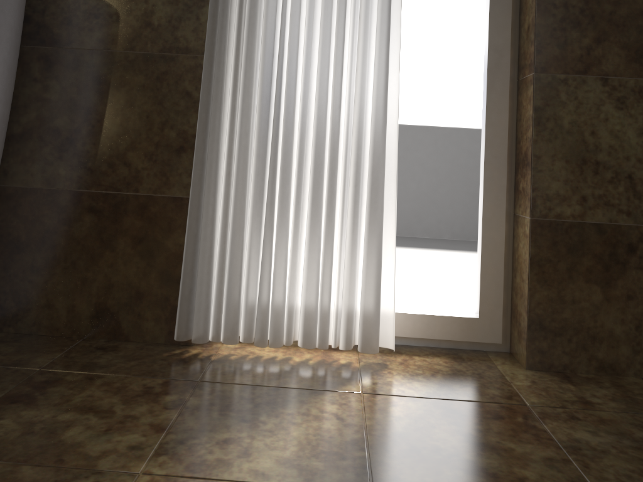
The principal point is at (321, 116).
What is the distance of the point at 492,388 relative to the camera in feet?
3.81

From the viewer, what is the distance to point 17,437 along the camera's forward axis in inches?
33.8

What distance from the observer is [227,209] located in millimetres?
1293

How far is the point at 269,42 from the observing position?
1323 mm

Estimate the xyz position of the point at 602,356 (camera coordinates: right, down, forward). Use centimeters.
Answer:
(66, 57, 128)

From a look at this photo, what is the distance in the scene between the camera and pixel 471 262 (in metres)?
2.91

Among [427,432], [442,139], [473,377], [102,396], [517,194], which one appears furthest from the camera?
[442,139]

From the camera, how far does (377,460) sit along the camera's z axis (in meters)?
0.85

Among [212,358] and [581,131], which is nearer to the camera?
[212,358]

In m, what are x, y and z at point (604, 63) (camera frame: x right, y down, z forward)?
(0.70, -0.13, 1.34)

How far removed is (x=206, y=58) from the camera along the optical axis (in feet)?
4.34

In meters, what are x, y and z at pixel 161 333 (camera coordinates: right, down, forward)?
(-0.39, 0.53, 1.32)

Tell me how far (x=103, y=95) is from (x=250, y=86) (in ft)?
1.27

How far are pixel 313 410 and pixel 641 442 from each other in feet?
1.92

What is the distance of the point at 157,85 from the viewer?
1.37m

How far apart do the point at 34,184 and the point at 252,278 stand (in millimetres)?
601

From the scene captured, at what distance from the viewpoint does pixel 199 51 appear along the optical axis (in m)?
1.38

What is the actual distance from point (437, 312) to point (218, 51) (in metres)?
0.88

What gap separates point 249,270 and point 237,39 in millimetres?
557

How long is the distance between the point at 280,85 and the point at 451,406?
0.78 metres

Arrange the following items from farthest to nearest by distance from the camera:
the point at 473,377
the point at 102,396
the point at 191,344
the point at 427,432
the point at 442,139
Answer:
the point at 442,139, the point at 191,344, the point at 473,377, the point at 102,396, the point at 427,432

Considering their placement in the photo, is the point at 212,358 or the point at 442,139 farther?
the point at 442,139

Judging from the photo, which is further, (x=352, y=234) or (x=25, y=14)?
(x=25, y=14)
